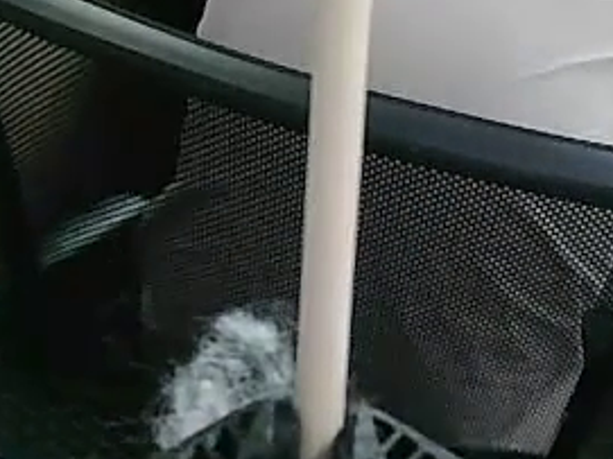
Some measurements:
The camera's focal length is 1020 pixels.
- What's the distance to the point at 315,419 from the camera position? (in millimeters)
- 132 millimeters, roughly.
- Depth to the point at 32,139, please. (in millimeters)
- The depth is 711 millimeters.
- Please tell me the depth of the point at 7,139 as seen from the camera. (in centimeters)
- 72.7 centimeters.
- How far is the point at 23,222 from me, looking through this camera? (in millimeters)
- About 767 millimeters from the camera.
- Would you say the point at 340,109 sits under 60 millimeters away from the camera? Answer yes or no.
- No
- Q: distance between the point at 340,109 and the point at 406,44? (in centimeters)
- Roughly 55.3 centimeters in a straight line.
